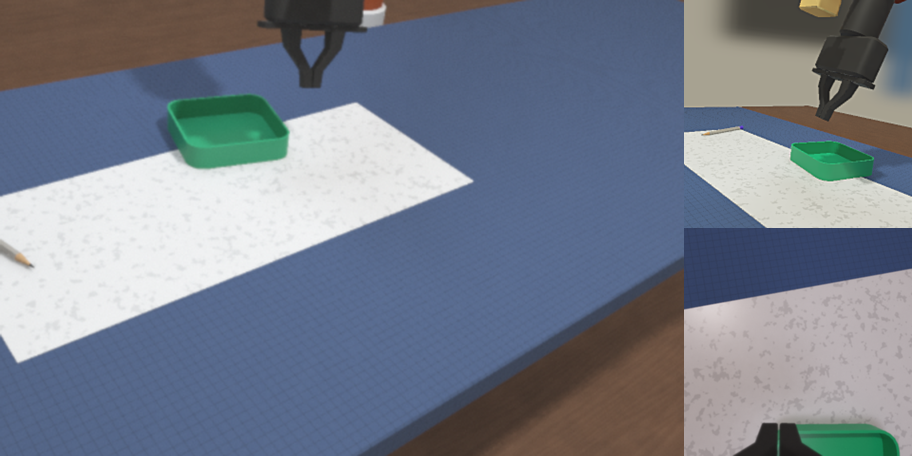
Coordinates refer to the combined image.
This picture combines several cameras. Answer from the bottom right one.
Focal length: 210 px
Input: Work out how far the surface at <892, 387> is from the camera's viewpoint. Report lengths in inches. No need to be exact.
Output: 9 in or so.
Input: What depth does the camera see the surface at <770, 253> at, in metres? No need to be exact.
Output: Around 0.24 m.
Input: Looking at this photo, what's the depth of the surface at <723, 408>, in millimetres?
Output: Roughly 202 mm.
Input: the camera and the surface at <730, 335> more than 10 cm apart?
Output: yep
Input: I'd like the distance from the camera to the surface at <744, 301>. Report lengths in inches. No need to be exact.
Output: Around 9 in.
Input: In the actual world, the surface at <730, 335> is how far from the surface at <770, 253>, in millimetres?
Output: Somewhere around 105 mm.
